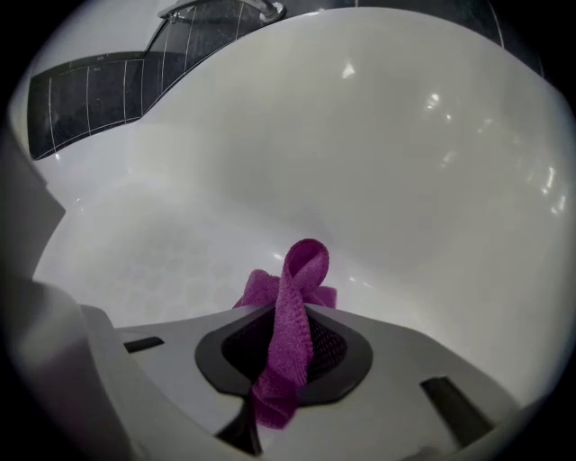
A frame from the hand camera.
estimated 3D distance, the surface at (293, 310) to the surface at (256, 107): 21.4 cm
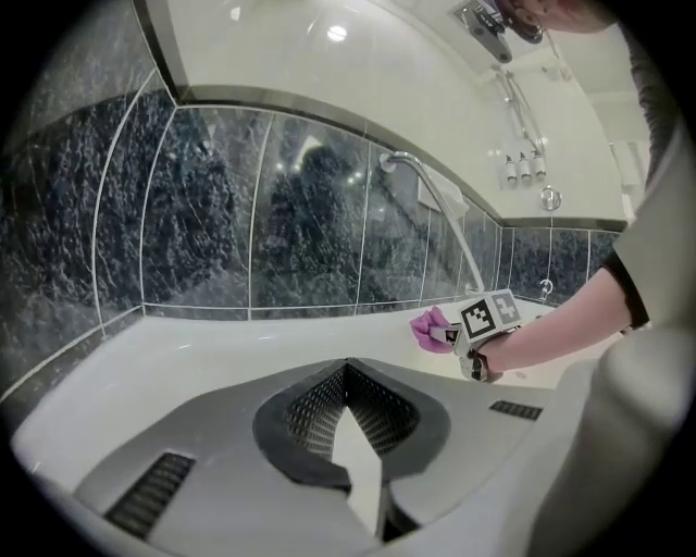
estimated 3D distance, the surface at (348, 217) to the surface at (321, 367): 30.4 cm
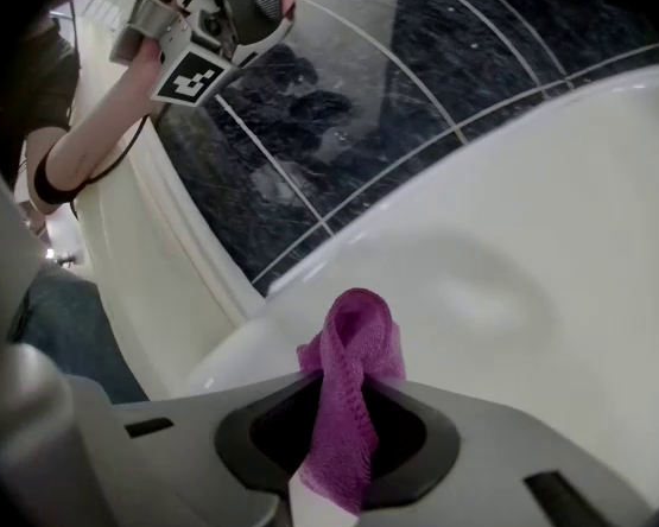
estimated 3D distance, the surface at (378, 120) to the surface at (229, 141): 21.5 cm
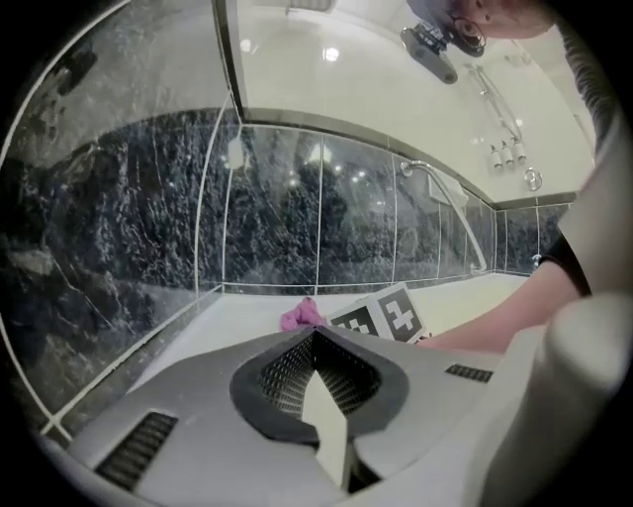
estimated 3D distance, the surface at (183, 254) to the surface at (371, 244): 39.5 cm
